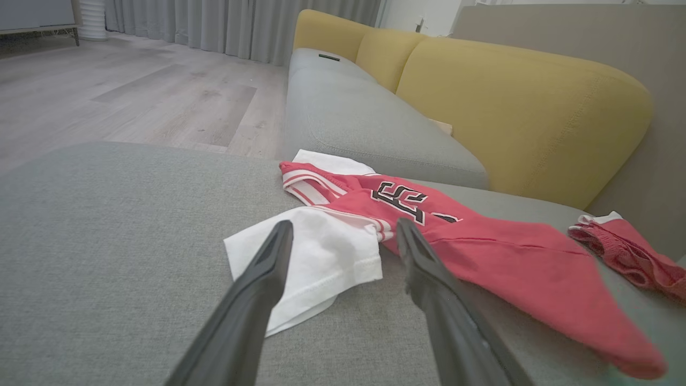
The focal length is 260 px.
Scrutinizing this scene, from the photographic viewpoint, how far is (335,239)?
0.214 metres

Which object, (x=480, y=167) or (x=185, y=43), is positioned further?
(x=185, y=43)

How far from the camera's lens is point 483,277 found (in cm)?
21.9

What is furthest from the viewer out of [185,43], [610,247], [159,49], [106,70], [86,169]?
[185,43]

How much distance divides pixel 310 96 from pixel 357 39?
6.582 feet

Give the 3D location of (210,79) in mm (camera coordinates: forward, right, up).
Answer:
(2043, -1047, 991)

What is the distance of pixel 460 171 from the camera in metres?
0.720

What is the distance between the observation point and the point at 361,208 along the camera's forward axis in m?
0.271

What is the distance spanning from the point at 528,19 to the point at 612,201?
2.918 feet

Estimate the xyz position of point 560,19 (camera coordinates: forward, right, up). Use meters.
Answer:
(0.966, 0.851, 0.723)

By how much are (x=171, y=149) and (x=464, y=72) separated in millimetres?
1058

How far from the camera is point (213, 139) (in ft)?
3.986

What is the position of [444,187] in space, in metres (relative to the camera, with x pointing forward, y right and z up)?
(0.486, 0.189, 0.032)

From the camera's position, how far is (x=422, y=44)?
55.28 inches

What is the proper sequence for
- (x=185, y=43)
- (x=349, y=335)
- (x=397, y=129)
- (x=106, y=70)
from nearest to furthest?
(x=349, y=335), (x=397, y=129), (x=106, y=70), (x=185, y=43)

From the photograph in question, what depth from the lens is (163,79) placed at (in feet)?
5.852

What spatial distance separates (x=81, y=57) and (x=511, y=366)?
281.7cm

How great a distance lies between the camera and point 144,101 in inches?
55.10

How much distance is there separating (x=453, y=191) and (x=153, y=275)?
444mm

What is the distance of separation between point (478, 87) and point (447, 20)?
1144 mm

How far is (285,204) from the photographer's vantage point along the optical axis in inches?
11.99

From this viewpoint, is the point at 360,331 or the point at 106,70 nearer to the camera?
the point at 360,331

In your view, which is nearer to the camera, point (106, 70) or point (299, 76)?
point (299, 76)
